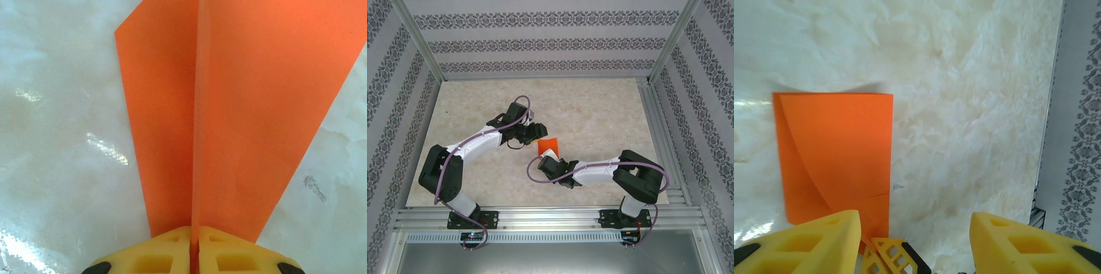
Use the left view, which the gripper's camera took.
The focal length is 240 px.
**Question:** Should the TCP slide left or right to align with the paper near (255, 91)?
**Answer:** right

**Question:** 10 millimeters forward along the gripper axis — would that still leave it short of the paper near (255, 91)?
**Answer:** Yes

